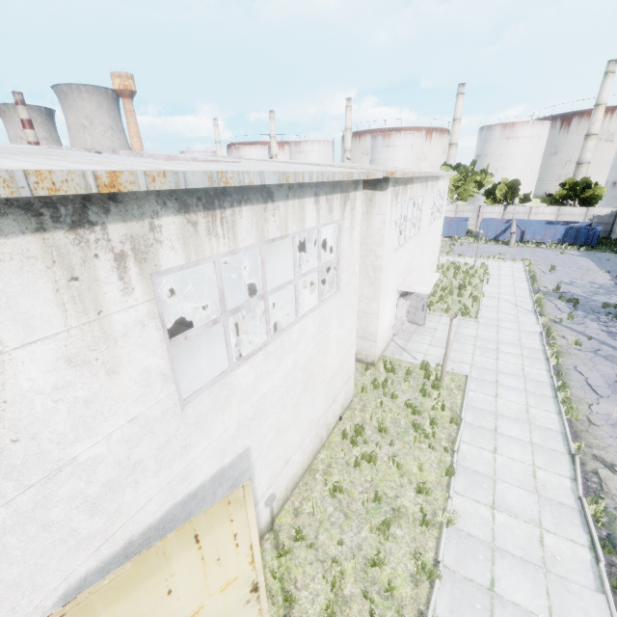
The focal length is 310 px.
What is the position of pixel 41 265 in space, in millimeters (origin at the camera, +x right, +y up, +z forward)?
(-2396, 386, 2773)

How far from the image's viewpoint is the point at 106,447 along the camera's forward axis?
11.8 ft

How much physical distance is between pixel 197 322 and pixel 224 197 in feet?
37.5

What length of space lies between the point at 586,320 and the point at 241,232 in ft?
71.1

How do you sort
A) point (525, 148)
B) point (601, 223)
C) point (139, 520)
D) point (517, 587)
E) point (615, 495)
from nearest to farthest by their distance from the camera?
point (139, 520) < point (517, 587) < point (615, 495) < point (601, 223) < point (525, 148)

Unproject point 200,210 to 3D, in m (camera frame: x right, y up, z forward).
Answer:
(-1.46, 1.32, 4.16)

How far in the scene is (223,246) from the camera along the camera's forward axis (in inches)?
183

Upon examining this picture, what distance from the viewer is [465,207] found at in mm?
45500

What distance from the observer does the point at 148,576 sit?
3826 millimetres

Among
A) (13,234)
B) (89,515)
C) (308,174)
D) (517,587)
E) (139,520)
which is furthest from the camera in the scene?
(517,587)

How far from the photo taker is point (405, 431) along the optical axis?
10492 millimetres

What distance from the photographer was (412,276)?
16.4 meters

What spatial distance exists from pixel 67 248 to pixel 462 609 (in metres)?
9.10

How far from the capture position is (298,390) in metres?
7.70

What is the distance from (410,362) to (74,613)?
43.2 ft

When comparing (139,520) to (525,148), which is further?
(525,148)

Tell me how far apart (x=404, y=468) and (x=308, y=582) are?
13.1 ft

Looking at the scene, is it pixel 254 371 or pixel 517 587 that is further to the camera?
pixel 517 587

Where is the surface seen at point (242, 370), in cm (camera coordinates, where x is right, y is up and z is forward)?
(-120, -113, 559)

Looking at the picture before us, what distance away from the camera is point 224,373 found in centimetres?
526

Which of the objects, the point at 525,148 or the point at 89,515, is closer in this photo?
the point at 89,515

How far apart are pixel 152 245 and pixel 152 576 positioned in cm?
410

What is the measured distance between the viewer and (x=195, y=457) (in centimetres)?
493
